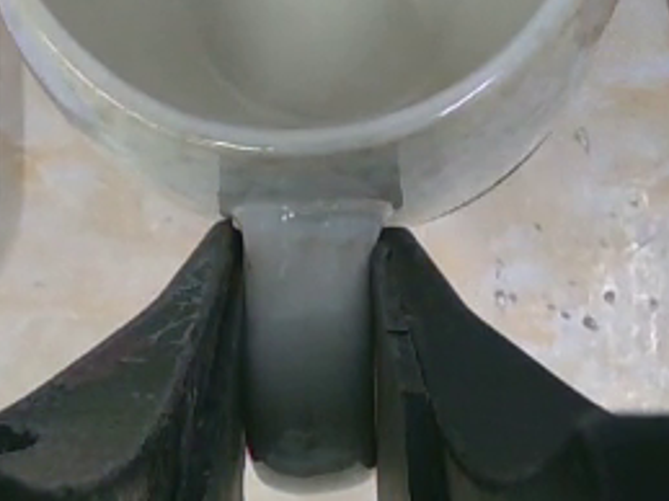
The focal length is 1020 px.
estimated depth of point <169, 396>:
9 cm
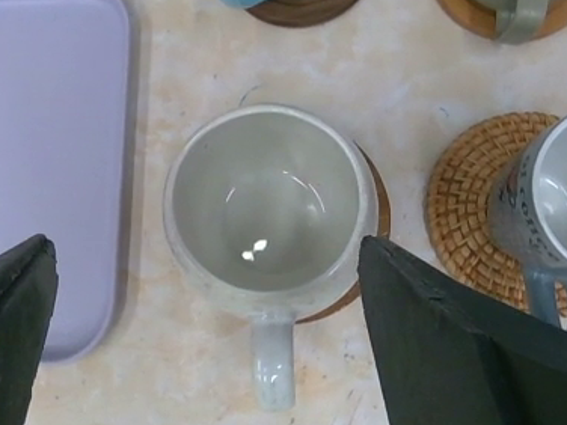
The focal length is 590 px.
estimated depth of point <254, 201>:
31 cm
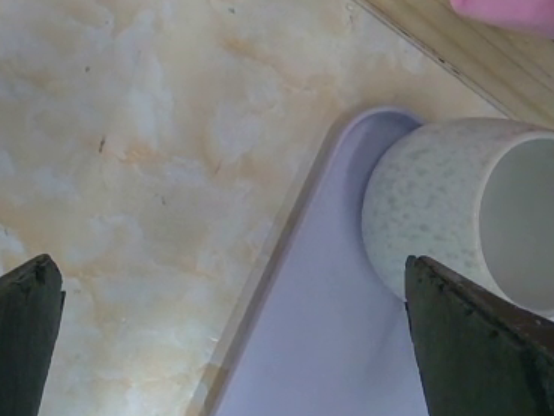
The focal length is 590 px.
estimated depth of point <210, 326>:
28 cm
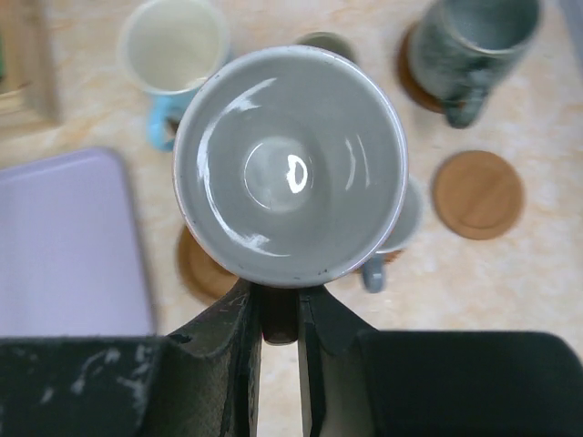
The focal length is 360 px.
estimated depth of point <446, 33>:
28 cm
